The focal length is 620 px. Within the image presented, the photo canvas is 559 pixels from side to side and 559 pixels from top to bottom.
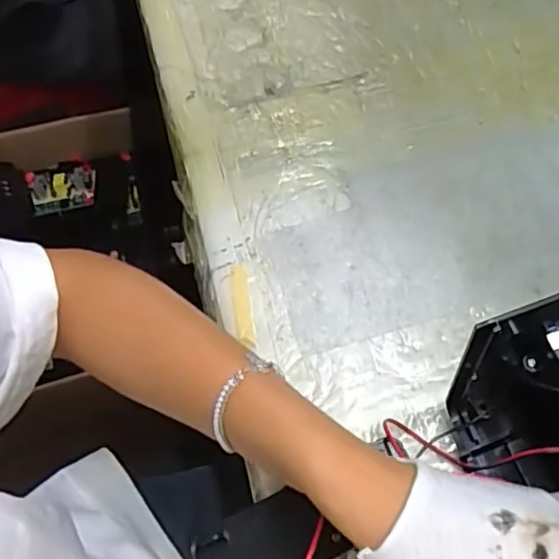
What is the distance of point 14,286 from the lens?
1.139 ft

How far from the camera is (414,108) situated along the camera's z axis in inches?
19.49

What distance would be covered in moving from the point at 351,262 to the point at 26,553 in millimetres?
251

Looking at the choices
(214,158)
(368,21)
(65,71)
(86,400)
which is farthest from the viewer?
(65,71)

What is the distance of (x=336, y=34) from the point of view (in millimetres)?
555

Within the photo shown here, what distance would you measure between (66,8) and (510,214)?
2.630 feet

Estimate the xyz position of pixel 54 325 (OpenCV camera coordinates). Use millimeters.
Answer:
(-120, 25, 358)

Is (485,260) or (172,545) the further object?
(172,545)

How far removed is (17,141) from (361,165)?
2.441 ft

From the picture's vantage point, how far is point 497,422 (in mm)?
357

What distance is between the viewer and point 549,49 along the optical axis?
1.679 feet

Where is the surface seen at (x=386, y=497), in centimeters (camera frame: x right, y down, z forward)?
(4.6, 9.4, 26.5)

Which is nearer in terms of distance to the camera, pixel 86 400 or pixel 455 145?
pixel 455 145

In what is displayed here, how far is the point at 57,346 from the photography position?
380mm

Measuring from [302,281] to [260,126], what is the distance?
15.2 centimetres

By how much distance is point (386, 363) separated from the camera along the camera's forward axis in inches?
15.56

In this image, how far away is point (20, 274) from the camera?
0.35m

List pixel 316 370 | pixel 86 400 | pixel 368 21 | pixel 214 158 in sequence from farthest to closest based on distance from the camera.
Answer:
pixel 86 400 → pixel 368 21 → pixel 214 158 → pixel 316 370

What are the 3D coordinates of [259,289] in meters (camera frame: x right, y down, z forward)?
(-0.012, 0.007, 0.433)

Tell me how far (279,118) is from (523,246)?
8.75 inches

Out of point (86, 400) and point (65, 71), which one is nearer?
point (86, 400)

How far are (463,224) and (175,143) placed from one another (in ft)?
0.77

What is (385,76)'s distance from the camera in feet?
1.69
